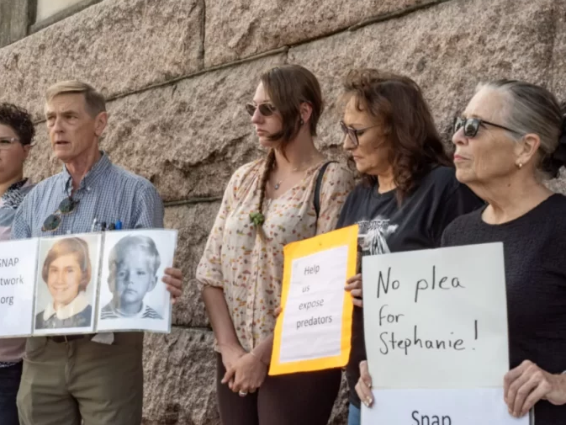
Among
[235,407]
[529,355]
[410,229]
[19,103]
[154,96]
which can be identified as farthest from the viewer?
[19,103]

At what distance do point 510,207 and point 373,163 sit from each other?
1.81 feet

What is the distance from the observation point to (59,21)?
19.7ft

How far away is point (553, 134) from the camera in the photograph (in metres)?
2.36

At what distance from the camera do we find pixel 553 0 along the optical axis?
122 inches

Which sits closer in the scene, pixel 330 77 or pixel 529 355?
pixel 529 355

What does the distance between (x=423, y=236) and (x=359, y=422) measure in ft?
1.83

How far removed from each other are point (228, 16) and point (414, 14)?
117 cm

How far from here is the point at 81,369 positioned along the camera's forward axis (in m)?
3.49

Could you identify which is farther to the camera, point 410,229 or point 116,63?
point 116,63

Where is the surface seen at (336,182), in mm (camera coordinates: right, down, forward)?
(171, -96, 3133)

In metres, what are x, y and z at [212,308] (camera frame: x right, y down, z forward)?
(-0.24, 0.33, 3.32)

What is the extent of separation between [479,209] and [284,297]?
668 mm

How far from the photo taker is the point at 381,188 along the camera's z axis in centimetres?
288

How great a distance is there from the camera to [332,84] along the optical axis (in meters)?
3.93

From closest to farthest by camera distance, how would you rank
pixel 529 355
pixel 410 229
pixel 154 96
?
pixel 529 355
pixel 410 229
pixel 154 96

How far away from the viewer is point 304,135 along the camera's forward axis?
3284 mm

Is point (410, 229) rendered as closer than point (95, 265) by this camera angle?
Yes

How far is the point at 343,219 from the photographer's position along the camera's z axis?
116 inches

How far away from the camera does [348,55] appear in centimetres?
384

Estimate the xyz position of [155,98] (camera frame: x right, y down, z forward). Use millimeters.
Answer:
(-654, -586, 4993)

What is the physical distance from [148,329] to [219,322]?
0.79ft

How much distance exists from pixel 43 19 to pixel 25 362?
3.25m
